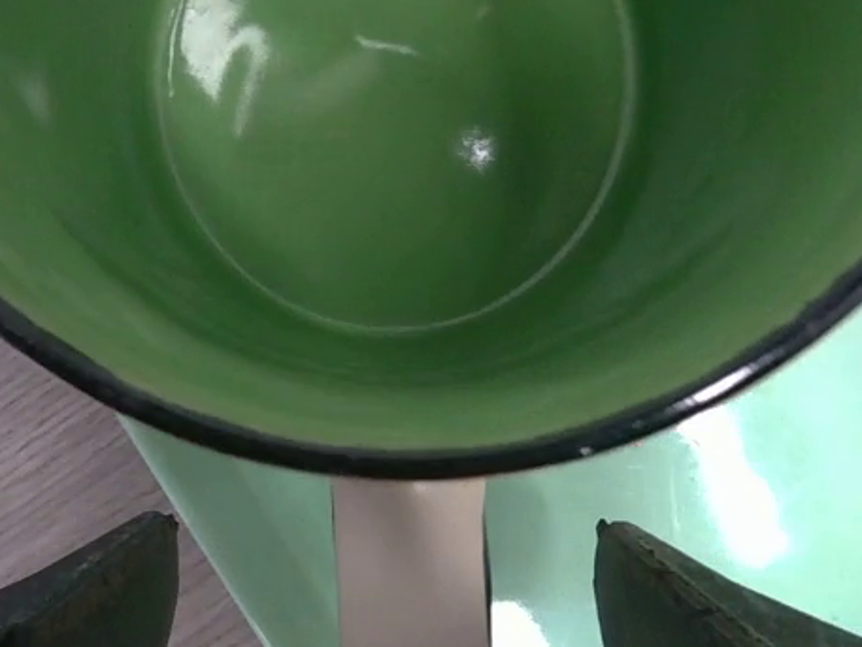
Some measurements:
[request] To get my fingers lined up with the green-inside mug at (412, 229), which way and how far do I move sideways (cm)?
[reply] It comes to 0.5 cm to the right.
[request] Tell me the along-axis distance from the gripper's tips to the green-inside mug at (412, 229). In cm, please.
[reply] The green-inside mug at (412, 229) is 5.0 cm ahead.
